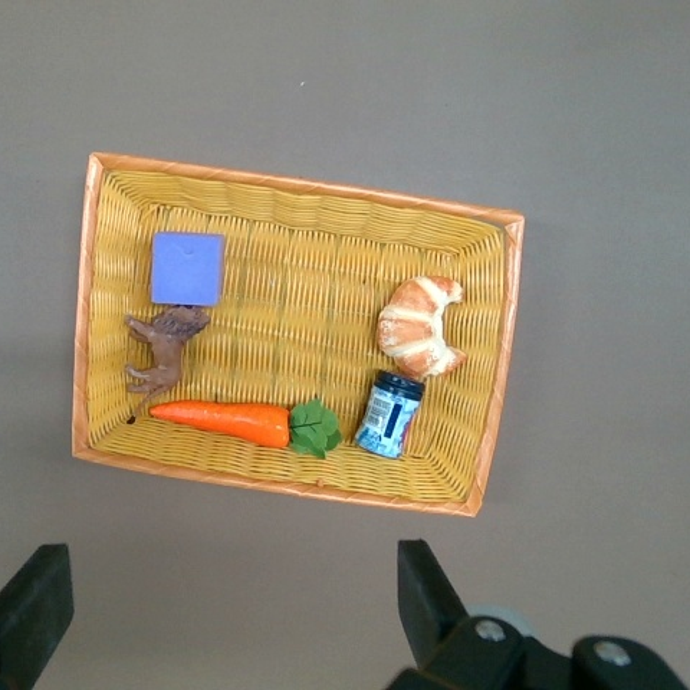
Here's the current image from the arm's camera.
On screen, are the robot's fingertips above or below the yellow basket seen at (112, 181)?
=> The robot's fingertips appear below the yellow basket seen at (112, 181) in the shot.
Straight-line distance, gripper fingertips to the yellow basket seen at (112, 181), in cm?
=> My estimate: 41.3 cm.
